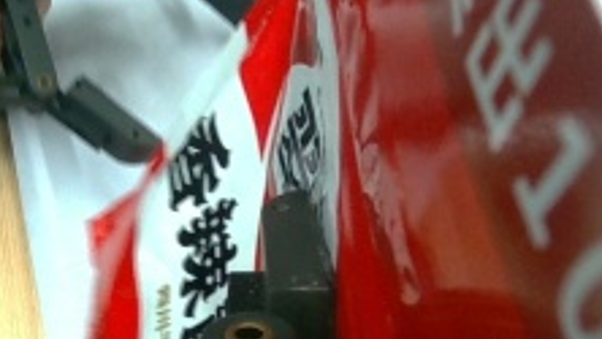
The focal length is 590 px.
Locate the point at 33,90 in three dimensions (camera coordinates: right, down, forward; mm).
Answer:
(-92, -27, 199)

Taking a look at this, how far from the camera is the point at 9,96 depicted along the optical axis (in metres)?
0.200

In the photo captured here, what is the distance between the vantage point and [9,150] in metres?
0.288

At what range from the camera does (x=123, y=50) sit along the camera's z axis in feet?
1.008

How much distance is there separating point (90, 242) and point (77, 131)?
58 mm

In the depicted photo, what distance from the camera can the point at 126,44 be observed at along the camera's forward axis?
0.308 m

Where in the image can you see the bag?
[503, 153]

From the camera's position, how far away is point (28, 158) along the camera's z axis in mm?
278

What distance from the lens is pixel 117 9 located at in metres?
0.325

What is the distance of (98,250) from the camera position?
0.771 ft

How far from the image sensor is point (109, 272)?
223 millimetres

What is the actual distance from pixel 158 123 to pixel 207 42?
0.053m

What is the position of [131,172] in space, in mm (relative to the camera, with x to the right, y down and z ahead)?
(-78, 1, 266)
